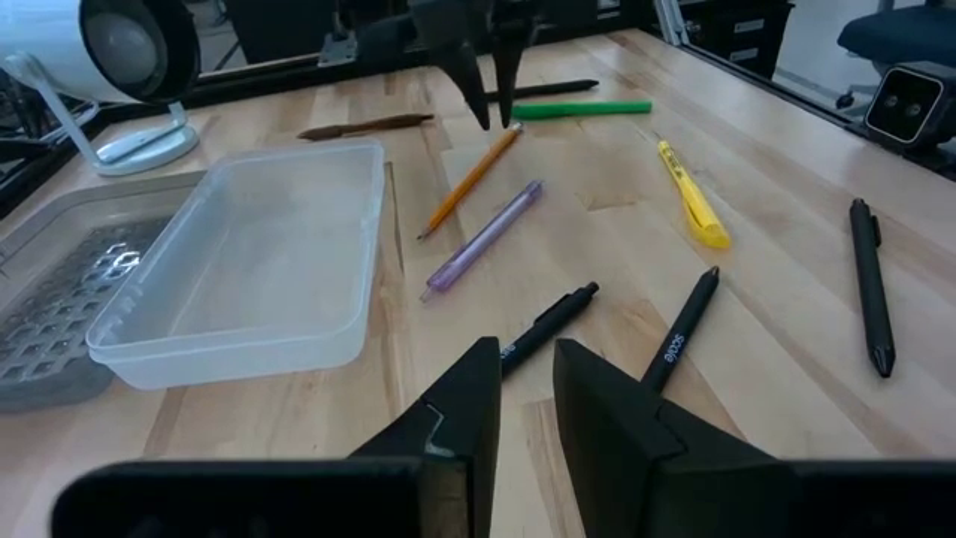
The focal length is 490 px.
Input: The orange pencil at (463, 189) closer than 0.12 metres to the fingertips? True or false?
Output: false
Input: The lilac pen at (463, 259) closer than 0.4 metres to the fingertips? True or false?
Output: true
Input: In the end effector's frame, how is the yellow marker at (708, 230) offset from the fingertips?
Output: right by 0.133 metres, down by 0.024 metres and forward by 0.200 metres
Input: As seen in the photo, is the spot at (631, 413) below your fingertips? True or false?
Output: true
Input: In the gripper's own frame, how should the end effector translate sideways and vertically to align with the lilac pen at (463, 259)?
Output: left by 0.023 metres and down by 0.043 metres
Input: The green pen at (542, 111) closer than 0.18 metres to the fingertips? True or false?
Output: false
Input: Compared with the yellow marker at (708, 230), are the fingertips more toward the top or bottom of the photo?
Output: bottom
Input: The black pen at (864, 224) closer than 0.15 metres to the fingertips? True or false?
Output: false
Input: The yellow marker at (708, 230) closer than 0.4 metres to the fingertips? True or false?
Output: true
